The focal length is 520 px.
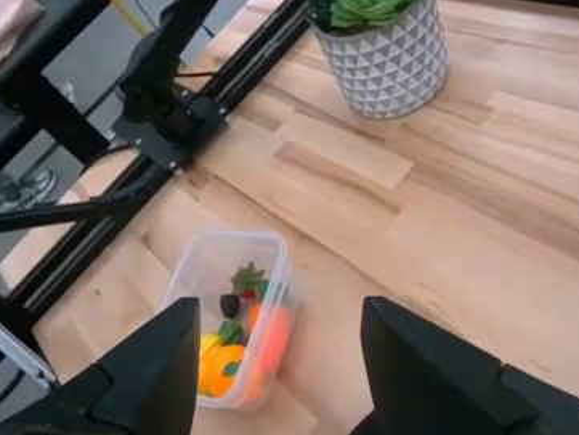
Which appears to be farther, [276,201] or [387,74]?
[276,201]

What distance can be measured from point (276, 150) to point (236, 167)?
6.2 cm

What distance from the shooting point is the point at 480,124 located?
1.920 ft

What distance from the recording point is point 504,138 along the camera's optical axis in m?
0.563

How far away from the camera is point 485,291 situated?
48.0 cm

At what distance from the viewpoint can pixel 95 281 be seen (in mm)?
706

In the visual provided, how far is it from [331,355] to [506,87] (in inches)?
13.96

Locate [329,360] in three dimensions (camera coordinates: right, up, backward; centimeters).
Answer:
(3.8, -13.8, -50.3)

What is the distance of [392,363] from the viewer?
93 millimetres

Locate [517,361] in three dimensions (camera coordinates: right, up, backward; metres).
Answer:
(0.185, -0.119, -0.437)

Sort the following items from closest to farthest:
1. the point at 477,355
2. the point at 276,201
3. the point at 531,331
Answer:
the point at 477,355
the point at 531,331
the point at 276,201

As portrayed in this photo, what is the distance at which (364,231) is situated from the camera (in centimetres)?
56.9

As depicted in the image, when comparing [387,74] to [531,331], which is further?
[387,74]

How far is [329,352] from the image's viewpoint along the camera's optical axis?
507 millimetres

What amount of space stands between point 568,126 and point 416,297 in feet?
0.760

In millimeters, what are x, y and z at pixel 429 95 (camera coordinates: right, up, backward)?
(161, 142, -624)

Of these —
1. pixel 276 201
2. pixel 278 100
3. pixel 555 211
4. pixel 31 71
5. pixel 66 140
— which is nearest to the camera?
pixel 555 211

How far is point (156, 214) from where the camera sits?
0.730 metres

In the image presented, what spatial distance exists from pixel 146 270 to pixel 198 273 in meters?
0.159

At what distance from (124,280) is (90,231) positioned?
113 millimetres

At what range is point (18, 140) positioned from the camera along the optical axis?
967 millimetres

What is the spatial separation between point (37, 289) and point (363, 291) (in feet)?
1.586

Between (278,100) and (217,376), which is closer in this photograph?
(217,376)
